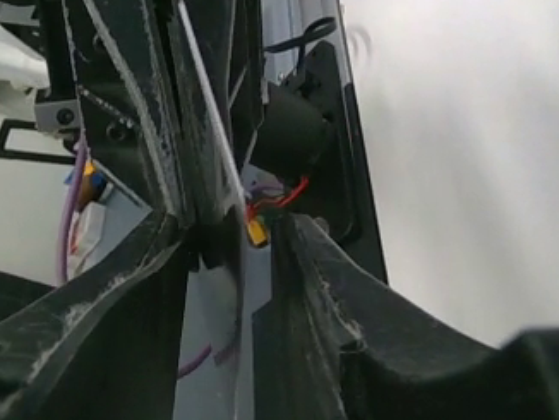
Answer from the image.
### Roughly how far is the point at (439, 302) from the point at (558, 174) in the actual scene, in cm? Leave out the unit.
9.0

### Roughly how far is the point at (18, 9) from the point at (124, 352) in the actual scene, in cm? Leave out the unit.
31.0

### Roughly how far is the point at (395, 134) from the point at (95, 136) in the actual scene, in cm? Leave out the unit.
27.2

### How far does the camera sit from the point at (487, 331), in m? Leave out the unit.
0.332

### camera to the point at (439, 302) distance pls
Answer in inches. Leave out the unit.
14.4

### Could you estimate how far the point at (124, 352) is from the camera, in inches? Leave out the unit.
2.9

